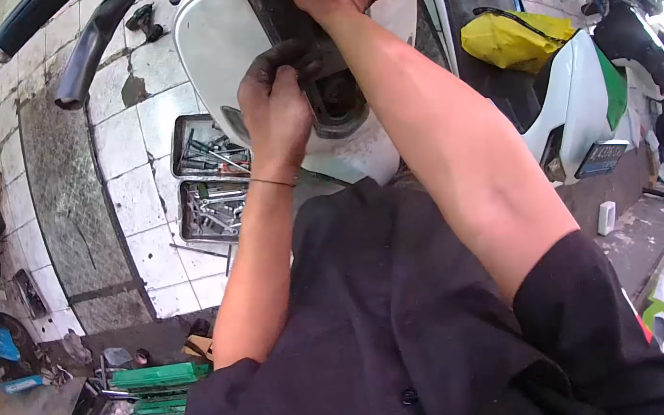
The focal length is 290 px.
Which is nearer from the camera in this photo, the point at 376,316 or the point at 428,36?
the point at 376,316

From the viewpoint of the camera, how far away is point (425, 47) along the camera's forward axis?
123.9cm

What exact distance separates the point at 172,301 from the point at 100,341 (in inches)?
25.77

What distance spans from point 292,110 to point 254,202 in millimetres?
92

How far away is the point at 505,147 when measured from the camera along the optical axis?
0.17 meters

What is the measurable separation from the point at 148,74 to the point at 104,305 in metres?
1.24

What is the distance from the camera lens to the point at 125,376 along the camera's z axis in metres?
1.16

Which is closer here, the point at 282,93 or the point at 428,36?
the point at 282,93

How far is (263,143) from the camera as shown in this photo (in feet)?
0.83

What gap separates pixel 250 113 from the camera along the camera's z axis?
25.5cm

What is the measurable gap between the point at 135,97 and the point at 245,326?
128.8 centimetres

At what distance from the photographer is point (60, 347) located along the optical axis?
1.12m

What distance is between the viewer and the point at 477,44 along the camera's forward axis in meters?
0.83

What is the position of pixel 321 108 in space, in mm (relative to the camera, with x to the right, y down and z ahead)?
(-15, -169, 482)

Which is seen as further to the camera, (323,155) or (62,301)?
(62,301)

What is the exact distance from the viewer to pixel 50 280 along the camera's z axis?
1112 millimetres

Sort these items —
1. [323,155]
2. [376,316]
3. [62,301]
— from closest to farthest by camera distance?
1. [376,316]
2. [323,155]
3. [62,301]

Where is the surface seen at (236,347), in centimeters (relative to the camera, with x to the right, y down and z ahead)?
(-10.2, 15.3, 28.1)

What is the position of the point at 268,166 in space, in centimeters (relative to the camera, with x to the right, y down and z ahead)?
(-5.6, -3.7, 25.7)

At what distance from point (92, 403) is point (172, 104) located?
1897 millimetres

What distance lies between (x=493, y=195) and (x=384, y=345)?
0.434 feet

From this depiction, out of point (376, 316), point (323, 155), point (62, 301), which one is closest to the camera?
point (376, 316)

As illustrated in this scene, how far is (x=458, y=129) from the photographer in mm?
185
